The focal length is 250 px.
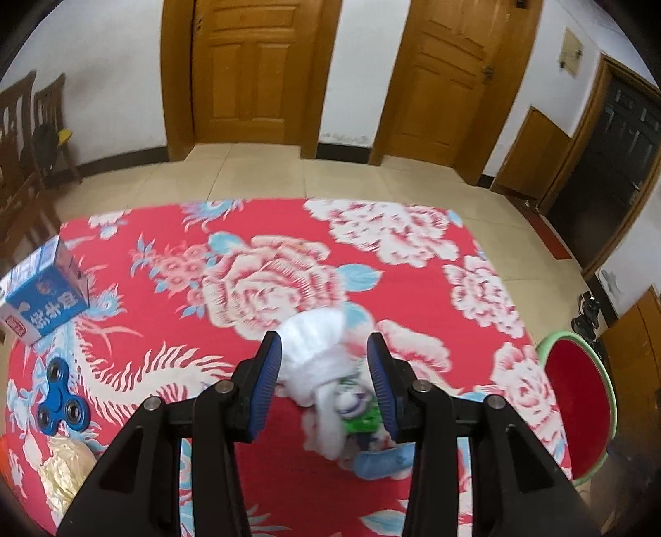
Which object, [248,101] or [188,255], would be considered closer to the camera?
[188,255]

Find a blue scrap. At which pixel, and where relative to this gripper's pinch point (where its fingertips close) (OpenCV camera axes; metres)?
(382,463), offset (0.032, 0.076, -0.015)

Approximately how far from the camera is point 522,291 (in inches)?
42.09

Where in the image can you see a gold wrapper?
(62, 475)

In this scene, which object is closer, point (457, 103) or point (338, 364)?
point (338, 364)

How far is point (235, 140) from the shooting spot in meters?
1.546

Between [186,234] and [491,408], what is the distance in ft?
0.884

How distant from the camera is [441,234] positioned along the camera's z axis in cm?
28.8

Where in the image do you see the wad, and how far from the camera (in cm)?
(331, 372), 12.5 cm

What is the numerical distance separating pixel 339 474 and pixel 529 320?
1301mm

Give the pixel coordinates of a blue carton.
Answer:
(46, 298)

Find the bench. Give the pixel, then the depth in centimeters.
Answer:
(265, 475), 11.3 centimeters

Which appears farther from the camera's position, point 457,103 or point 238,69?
point 457,103

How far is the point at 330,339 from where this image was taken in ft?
0.462

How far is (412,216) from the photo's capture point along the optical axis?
0.300 metres

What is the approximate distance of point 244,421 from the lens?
0.211ft

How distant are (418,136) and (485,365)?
1.940 m

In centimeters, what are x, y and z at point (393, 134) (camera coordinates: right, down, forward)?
(48.9, -102.0, 162.7)

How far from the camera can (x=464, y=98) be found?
1.383 m

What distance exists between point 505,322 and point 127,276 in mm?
377

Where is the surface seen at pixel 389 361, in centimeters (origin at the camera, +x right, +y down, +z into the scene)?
(2.4, 3.5, 9.4)

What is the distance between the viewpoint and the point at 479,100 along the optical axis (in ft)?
4.530

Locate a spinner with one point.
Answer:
(62, 407)
